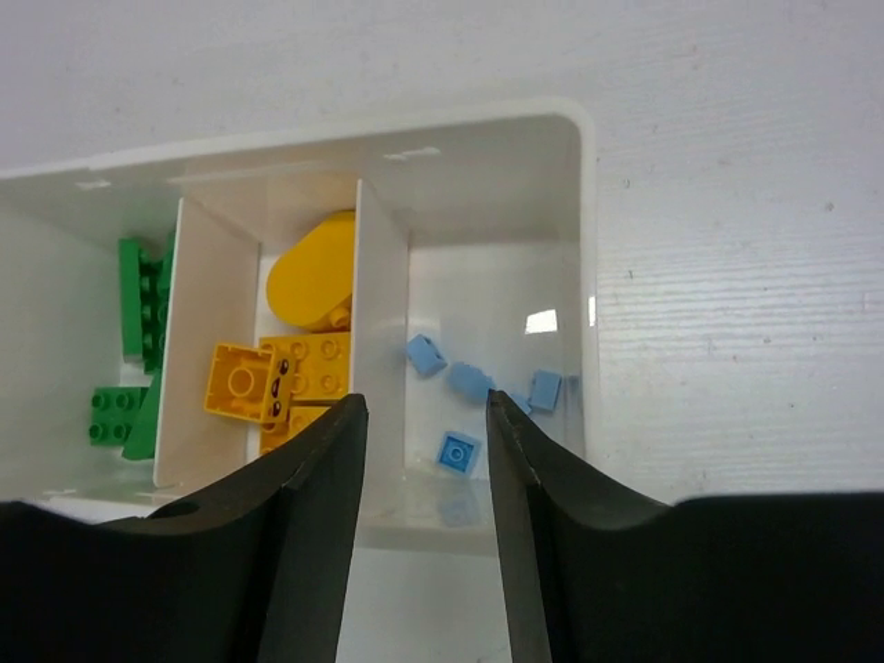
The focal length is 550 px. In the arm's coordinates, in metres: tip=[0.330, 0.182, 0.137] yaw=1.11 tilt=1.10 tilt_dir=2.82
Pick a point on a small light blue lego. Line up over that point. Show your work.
Small light blue lego: at (421, 351)
Going straight down, the gripper lands at: (499, 424)
Error right in the image ≈ -0.030 m
Error up in the image ≈ 0.032 m
Image right, in the arm's axes = (cos(yaw), sin(yaw)) = (cos(1.11), sin(1.11)) = (0.445, 0.896)
Image up, in the arm's axes = (-sin(yaw), cos(yaw)) = (-0.896, 0.445)
Move = error right * image right + error up * image up = -0.030 * (0.445, 0.896) + 0.032 * (-0.896, 0.445) = (-0.042, -0.013) m
New position = tip + move = (0.330, 0.182) + (-0.042, -0.013) = (0.288, 0.169) m
Distance to move = sqrt((-0.042)^2 + (-0.013)^2) = 0.044 m
Already lined up (within 0.02 m)? 0.044 >= 0.02, so no
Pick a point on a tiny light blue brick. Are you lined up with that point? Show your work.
Tiny light blue brick: at (459, 452)
Going straight down, the gripper lands at: (499, 424)
Error right in the image ≈ -0.017 m
Error up in the image ≈ -0.013 m
Image right, in the arm's axes = (cos(yaw), sin(yaw)) = (cos(1.11), sin(1.11)) = (0.445, 0.896)
Image up, in the arm's axes = (-sin(yaw), cos(yaw)) = (-0.896, 0.445)
Move = error right * image right + error up * image up = -0.017 * (0.445, 0.896) + (-0.013) * (-0.896, 0.445) = (0.004, -0.021) m
New position = tip + move = (0.330, 0.182) + (0.004, -0.021) = (0.334, 0.161) m
Distance to move = sqrt(0.004^2 + (-0.021)^2) = 0.021 m
Lined up (within 0.02 m)? 0.021 >= 0.02, so no
